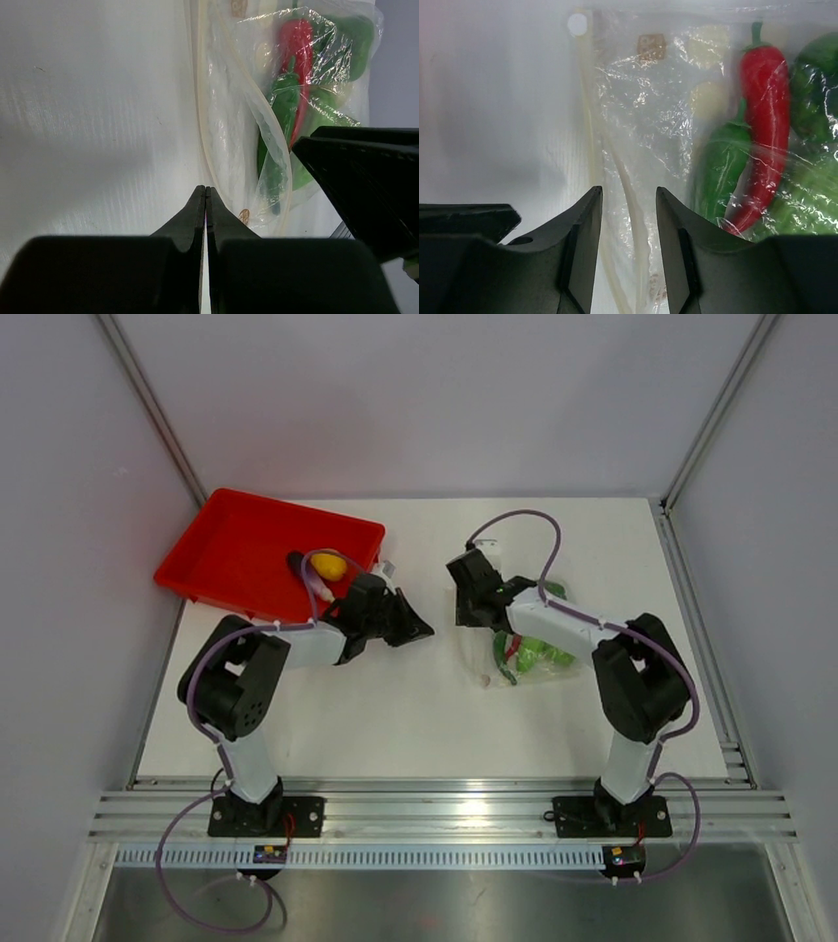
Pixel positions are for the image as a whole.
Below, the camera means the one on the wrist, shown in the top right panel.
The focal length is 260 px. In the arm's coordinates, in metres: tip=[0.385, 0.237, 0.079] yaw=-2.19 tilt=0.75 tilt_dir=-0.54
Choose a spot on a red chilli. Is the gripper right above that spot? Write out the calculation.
Red chilli: at (763, 98)
Spot straight below the gripper: (635, 173)
Gap right in the image ≈ 0.091 m
Gap up in the image ≈ 0.057 m
Image right, in the arm's axes = (cos(yaw), sin(yaw)) = (cos(-2.19), sin(-2.19)) = (-0.580, -0.814)
Image up, in the arm's axes = (-sin(yaw), cos(yaw)) = (0.814, -0.580)
Move = gap right × image right + gap up × image up = 0.091 × (-0.580, -0.814) + 0.057 × (0.814, -0.580) = (-0.006, -0.107) m
New position = tip + move = (0.385, 0.237) + (-0.006, -0.107) = (0.379, 0.130) m
Length of the move = √((-0.006)² + (-0.107)²) = 0.107 m
Lined up (within 0.02 m)? 0.107 ≥ 0.02, so no
